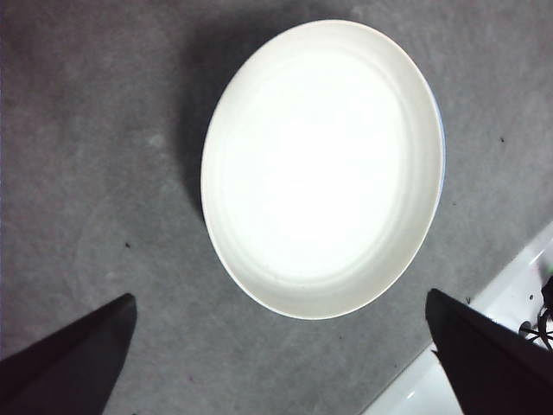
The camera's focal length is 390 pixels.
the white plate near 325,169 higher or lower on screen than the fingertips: higher
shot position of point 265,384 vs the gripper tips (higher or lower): lower
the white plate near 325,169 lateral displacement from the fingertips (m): 0.031 to the right
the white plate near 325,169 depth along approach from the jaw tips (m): 0.184
